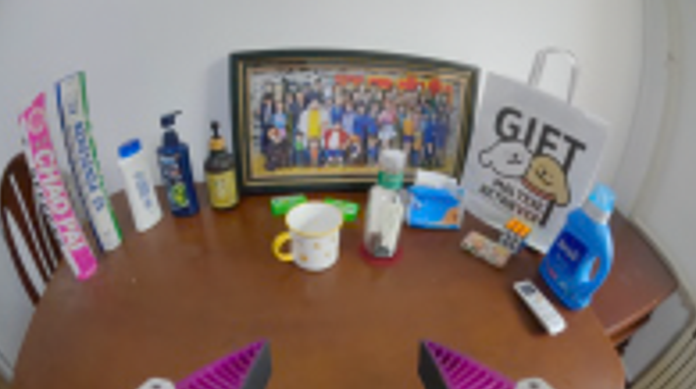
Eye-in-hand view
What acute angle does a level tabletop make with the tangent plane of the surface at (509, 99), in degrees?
approximately 86°
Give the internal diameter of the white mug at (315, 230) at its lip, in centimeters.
approximately 9 cm
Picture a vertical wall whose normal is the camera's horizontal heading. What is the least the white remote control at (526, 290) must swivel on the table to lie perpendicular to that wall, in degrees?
approximately 19°
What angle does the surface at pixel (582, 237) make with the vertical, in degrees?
approximately 0°
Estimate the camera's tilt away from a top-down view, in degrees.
approximately 59°
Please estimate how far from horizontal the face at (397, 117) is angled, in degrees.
approximately 77°
